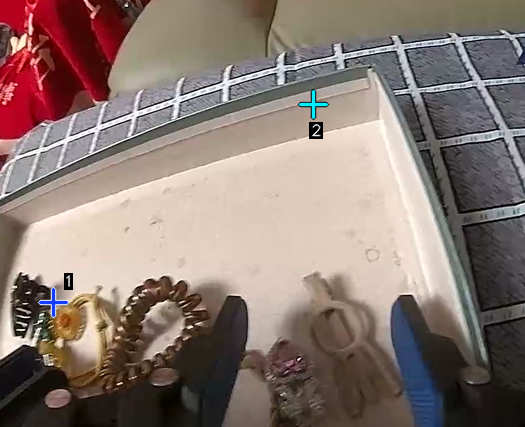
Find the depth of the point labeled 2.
0.171 metres
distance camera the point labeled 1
0.194 metres
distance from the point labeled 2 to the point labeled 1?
0.186 metres
